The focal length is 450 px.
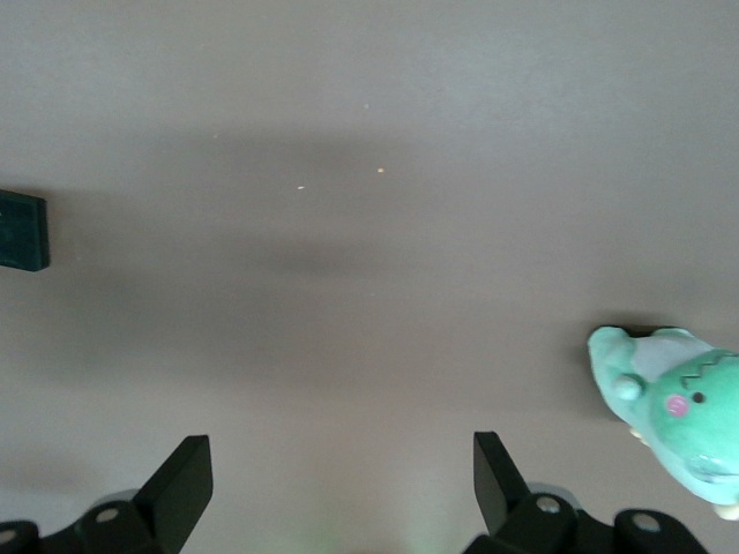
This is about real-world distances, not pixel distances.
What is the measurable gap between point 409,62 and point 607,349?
34.3cm

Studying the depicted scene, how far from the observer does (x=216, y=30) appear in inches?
16.24

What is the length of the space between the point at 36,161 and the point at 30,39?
117 millimetres

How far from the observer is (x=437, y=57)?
405 mm

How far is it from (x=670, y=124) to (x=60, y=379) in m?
0.744

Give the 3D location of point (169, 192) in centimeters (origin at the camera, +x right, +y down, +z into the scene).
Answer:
(-21.5, -9.2, 47.0)

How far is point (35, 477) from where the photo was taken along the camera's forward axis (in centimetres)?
63.1

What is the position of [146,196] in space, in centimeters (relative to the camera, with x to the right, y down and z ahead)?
(-24.1, -8.8, 47.4)

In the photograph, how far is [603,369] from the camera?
1.463 feet

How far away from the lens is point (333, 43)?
1.339 ft

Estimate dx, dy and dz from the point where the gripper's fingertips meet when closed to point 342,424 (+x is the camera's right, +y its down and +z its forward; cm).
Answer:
(-2.6, 12.1, 39.2)

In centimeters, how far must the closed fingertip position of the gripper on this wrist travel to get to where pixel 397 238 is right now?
32.2

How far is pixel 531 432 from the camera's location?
537 millimetres

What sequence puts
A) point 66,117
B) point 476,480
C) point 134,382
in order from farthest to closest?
point 134,382
point 66,117
point 476,480

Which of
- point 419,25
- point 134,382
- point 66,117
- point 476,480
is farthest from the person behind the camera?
point 134,382

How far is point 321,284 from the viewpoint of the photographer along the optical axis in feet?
1.616

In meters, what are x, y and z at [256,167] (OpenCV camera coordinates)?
(-0.117, -0.113, 0.454)

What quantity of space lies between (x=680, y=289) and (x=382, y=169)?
1.093ft

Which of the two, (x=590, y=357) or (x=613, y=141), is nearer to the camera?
(x=613, y=141)

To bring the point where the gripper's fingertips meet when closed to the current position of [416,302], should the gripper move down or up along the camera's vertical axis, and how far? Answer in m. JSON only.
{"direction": "up", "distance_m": 0.033}

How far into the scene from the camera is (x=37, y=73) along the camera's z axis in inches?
17.27

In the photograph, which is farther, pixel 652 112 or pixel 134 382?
pixel 134 382

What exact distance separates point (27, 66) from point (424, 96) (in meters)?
0.391

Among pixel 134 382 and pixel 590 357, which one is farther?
pixel 134 382

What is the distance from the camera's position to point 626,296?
0.468 meters

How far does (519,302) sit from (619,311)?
10.7cm

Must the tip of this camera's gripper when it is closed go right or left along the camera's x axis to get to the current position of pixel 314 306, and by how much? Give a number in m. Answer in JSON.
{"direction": "left", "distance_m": 0.054}
